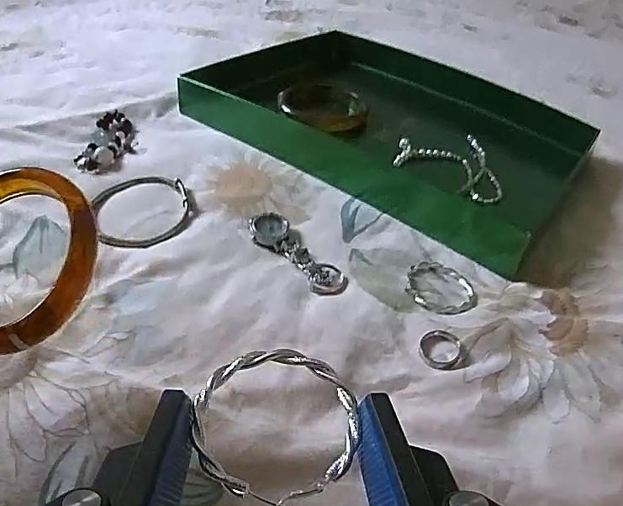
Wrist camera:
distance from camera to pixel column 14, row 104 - 43 cm
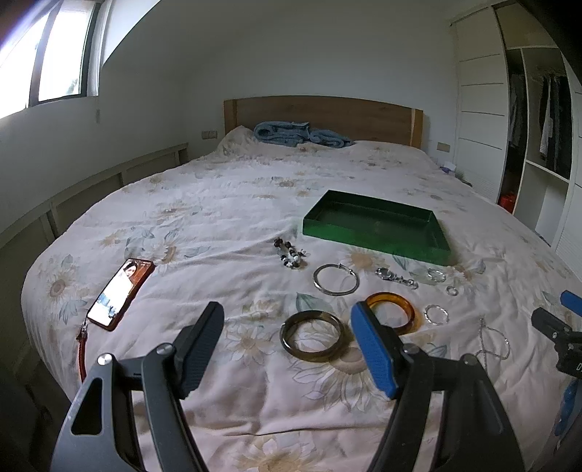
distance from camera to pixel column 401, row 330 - 23 cm
